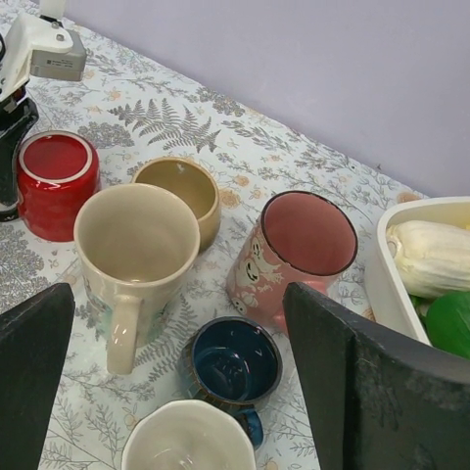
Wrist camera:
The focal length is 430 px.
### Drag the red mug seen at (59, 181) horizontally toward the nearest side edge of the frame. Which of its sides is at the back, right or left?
Right.

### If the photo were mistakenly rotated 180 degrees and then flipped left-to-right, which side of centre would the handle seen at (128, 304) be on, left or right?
Left.

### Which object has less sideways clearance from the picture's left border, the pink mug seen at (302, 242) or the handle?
The handle.

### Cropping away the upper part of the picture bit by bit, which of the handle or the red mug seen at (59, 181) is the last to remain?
The handle.

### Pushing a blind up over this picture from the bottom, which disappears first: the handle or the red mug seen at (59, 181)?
The handle.

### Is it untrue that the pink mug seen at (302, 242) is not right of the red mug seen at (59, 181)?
Yes.

